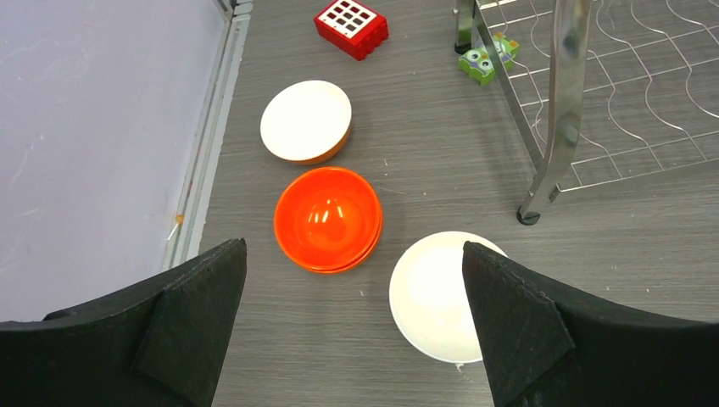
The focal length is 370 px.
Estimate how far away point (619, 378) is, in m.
0.06
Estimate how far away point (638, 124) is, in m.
0.41
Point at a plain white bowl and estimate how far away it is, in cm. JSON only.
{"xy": [437, 292], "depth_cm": 33.6}
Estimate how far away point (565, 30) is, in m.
0.22
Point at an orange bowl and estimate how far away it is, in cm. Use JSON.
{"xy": [327, 218], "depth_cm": 40.5}
